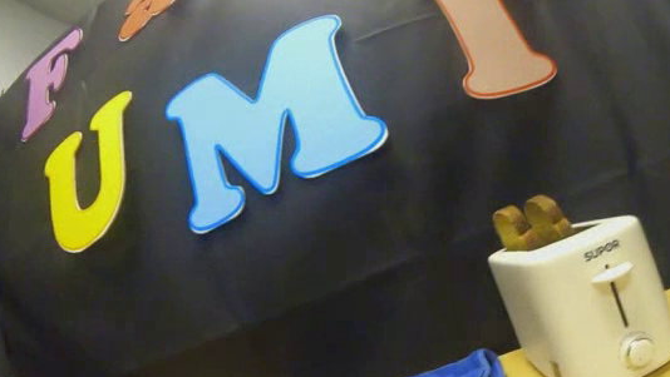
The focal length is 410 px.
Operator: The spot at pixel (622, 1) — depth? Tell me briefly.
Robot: Roughly 52.2 centimetres from the viewpoint.
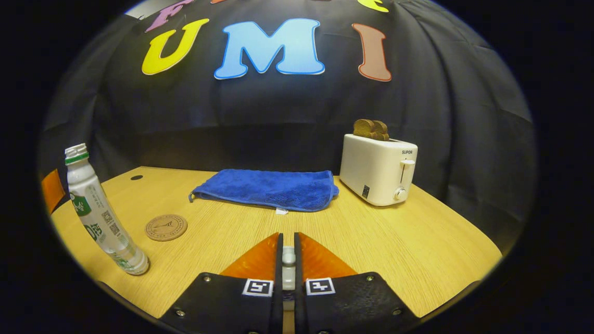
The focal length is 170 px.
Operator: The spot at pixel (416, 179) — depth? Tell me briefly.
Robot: Roughly 57.2 centimetres from the viewpoint.
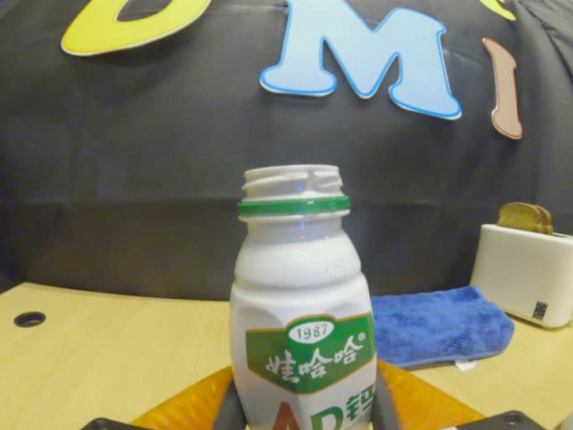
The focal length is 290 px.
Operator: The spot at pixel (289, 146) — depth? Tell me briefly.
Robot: Roughly 39.3 centimetres from the viewpoint.
